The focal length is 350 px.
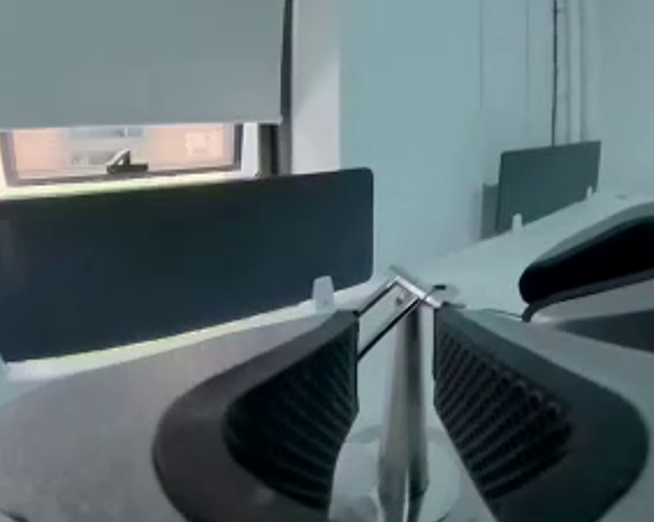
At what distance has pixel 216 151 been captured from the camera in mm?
1095

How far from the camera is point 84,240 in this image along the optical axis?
1.570 ft

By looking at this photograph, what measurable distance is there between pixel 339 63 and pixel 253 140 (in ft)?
1.25

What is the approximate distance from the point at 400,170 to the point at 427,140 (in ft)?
0.40

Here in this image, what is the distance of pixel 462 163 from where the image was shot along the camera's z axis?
0.92 m

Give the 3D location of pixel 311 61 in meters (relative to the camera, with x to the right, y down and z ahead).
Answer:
(-0.050, -0.443, 0.711)

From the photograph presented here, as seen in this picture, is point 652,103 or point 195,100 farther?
point 652,103

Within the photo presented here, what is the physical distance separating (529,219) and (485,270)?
375 millimetres

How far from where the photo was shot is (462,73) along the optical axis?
82.0 cm

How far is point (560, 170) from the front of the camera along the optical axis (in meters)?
1.01

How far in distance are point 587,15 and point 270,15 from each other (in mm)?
1366

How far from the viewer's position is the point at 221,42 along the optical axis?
0.69 m

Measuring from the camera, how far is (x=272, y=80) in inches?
30.96

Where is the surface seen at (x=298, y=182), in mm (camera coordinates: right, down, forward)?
(-51, -131, 593)

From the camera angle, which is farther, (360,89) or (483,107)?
(483,107)

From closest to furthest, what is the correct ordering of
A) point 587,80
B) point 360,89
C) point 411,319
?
point 411,319, point 360,89, point 587,80

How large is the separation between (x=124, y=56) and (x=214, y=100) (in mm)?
216

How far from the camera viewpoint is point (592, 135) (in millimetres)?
1178

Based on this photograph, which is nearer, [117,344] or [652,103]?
[117,344]

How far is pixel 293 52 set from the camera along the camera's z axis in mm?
778

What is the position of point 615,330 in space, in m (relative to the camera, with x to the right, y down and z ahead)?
(0.110, 0.036, 0.115)

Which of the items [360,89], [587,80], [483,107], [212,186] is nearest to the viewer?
[212,186]

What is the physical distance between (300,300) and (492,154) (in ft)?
2.50
